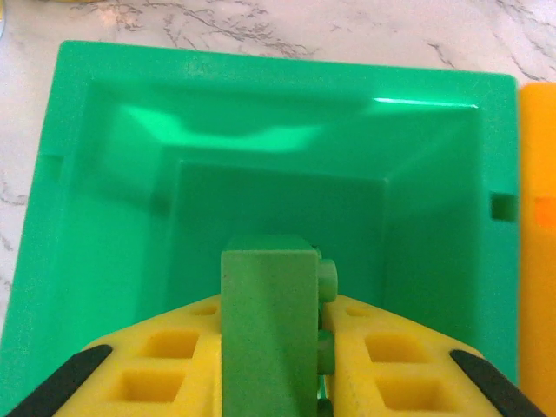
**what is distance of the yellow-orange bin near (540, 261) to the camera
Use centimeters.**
7.8cm.

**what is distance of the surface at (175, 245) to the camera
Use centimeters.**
15.7cm.

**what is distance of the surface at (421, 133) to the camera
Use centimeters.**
10.2cm.

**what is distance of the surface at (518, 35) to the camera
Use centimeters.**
17.2cm.

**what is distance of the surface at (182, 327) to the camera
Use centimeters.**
7.3cm.

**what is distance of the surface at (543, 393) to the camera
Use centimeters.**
7.4cm.

